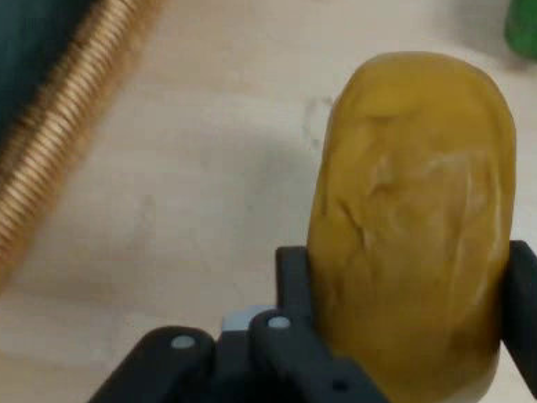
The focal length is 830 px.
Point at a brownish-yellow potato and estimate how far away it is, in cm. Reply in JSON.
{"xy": [414, 191], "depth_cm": 17.1}
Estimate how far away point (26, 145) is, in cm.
28.9
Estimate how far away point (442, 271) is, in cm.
17.2
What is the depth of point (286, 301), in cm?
16.2
